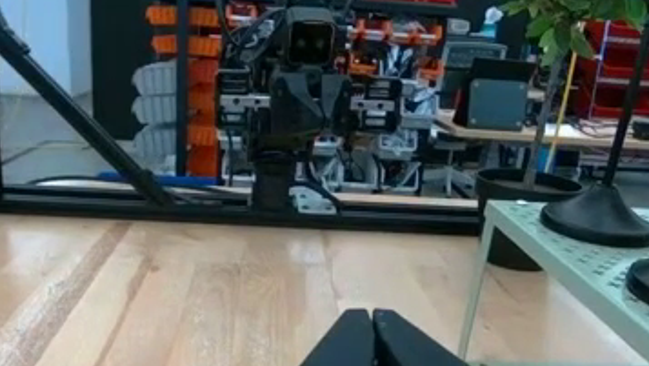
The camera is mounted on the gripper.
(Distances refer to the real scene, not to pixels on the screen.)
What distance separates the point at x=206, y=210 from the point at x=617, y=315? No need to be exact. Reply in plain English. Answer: I'd say 55 cm.
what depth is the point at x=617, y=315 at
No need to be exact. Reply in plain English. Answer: It's 27 cm away.
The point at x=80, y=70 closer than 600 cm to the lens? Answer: yes
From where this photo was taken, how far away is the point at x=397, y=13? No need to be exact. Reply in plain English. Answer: The point at x=397, y=13 sits about 233 cm away.
